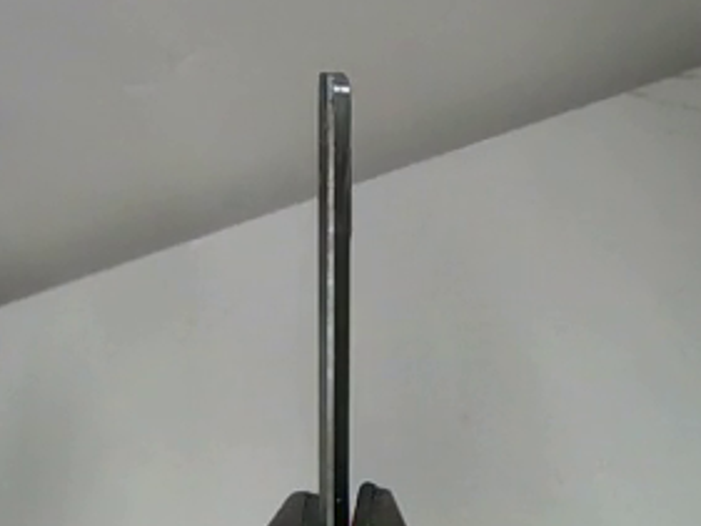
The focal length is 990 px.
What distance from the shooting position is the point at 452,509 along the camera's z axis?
0.47 metres

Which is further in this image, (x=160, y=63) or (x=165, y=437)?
(x=160, y=63)

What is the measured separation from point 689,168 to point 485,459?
0.25 meters

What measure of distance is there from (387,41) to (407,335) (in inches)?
9.01

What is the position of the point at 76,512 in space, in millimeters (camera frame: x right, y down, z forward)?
(-157, 143, 556)

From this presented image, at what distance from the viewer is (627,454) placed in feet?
1.53

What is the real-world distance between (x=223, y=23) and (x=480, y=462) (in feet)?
1.17

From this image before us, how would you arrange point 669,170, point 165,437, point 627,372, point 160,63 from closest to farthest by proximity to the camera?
point 627,372
point 165,437
point 669,170
point 160,63

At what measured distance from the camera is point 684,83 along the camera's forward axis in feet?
2.24

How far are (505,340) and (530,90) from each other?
0.25 m

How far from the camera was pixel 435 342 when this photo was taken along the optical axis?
22.32 inches

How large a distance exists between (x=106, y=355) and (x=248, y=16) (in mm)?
245

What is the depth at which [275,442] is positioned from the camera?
1.795 ft

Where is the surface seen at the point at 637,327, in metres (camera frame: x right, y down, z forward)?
(0.154, 0.035, 0.525)

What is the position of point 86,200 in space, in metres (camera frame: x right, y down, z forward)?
(-0.196, -0.044, 0.749)

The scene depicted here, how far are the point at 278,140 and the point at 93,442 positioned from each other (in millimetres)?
263

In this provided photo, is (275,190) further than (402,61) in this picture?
Yes

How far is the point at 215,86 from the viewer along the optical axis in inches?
27.89

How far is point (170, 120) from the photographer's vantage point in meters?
0.72

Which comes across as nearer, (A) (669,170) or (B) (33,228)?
(A) (669,170)

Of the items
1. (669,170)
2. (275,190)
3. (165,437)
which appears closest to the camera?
(165,437)

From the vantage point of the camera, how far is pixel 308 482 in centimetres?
51.6

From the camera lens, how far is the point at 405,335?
580 millimetres
